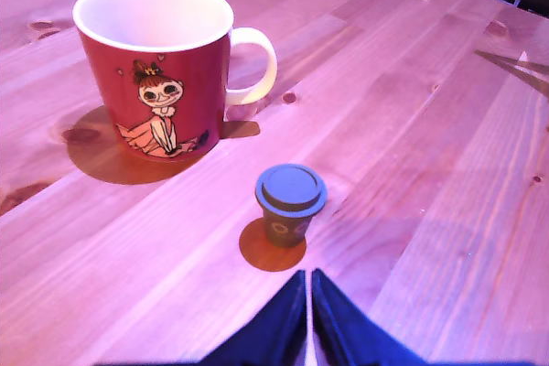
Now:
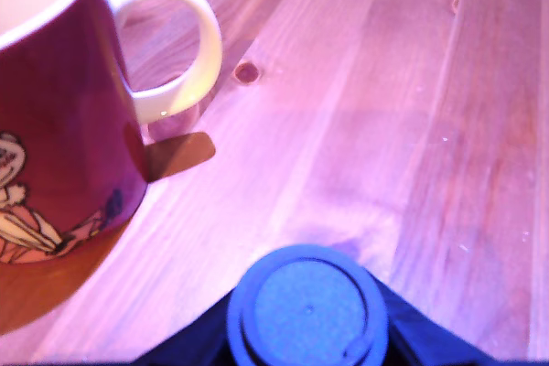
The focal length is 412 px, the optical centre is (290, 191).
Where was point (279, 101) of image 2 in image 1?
[303, 116]
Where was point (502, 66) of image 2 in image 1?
[450, 127]
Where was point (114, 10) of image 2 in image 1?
[232, 46]
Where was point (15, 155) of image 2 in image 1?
[179, 92]
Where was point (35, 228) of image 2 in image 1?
[168, 134]
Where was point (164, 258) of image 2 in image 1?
[219, 173]
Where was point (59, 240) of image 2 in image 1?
[174, 146]
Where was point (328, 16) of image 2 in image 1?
[348, 78]
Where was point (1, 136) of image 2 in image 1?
[178, 82]
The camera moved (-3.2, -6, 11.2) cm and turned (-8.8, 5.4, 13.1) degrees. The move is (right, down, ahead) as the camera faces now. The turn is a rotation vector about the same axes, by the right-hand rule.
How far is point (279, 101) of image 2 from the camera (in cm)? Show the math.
In image 1: (303, 116)
Lens distortion: small
Without the rotation = (303, 116) rotated by (8.8, -5.4, -13.1) degrees = (239, 52)
Disparity in y = 52 − 101 = -49 px
Pixels from centre = 52 − 191 = -139 px
Depth = (focal length × move down − pixels from centre × move ahead) ÷ disparity = (412 × (-6) − (-139) × 11.2) ÷ (-49) = (-2472 − (-1556.8)) ÷ (-49) = -915.2 ÷ (-49) = 18.7 cm
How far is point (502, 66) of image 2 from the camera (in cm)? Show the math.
In image 1: (450, 127)
Lens distortion: small
Without the rotation = (450, 127) rotated by (8.8, -5.4, -13.1) degrees = (387, 32)
Disparity in x = 387 − 502 = -115 px
Pixels from centre = 387 − 290 = 97 px
Depth = (focal length × move right − pixels from centre × move ahead) ÷ disparity = (412 × (-3.2) − 97 × 11.2) ÷ (-115) = (-1318.4 − 1086.4) ÷ (-115) = -2404.8 ÷ (-115) = 20.9 cm
